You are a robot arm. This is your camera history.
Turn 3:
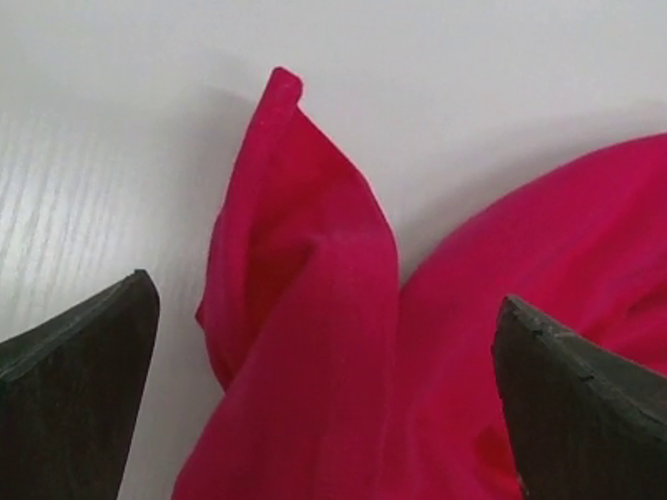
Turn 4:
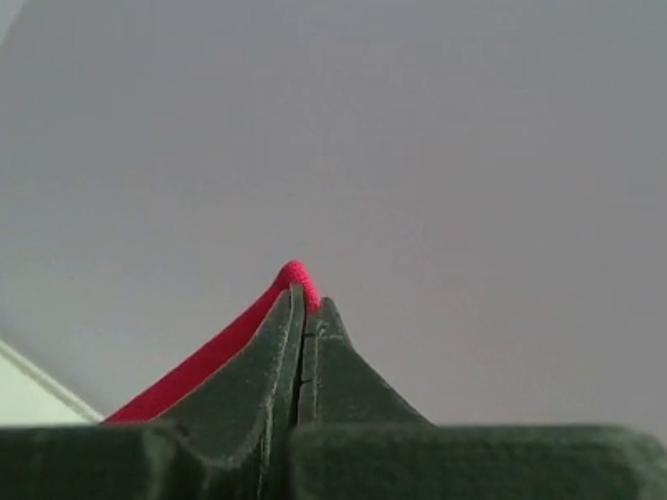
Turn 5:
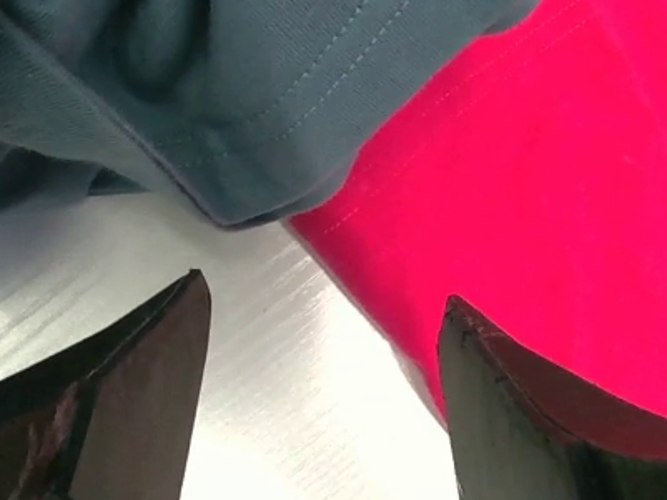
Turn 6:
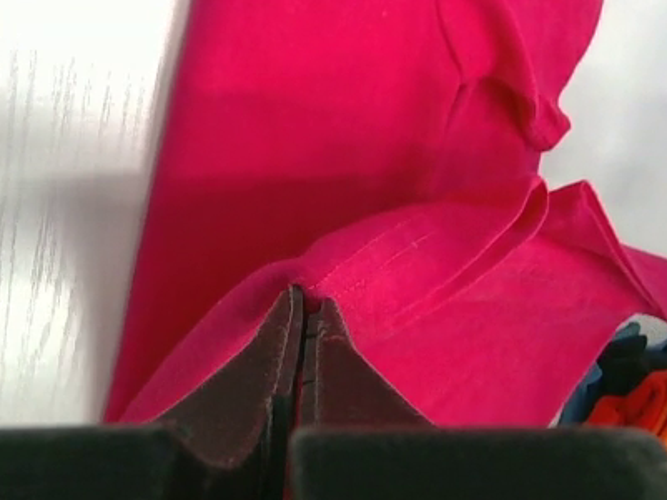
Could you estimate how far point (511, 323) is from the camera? Approx. 26.8 centimeters.
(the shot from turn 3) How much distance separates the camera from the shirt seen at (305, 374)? Approx. 18.7 centimeters.
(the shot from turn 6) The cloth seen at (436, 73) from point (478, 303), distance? Approx. 9.4 centimeters.
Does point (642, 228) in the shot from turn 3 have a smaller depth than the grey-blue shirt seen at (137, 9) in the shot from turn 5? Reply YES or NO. NO.
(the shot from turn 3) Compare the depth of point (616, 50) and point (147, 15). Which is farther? Point (616, 50).
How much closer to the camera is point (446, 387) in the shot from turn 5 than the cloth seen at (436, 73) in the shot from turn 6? 12.6 centimeters.
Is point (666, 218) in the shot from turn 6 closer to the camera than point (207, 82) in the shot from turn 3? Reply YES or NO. NO.
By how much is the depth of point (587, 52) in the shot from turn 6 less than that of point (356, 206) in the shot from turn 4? 25.0 centimeters.
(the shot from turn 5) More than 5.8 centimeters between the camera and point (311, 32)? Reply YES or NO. YES.
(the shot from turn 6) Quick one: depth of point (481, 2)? Approx. 25.9 centimeters.
